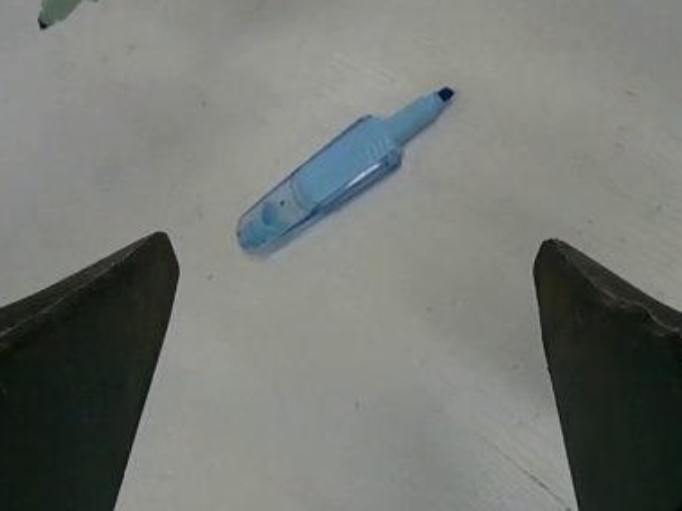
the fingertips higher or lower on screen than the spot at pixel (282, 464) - Higher.
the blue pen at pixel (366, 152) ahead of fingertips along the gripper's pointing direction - 0.117 meters.
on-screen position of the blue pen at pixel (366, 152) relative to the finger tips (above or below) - Above.
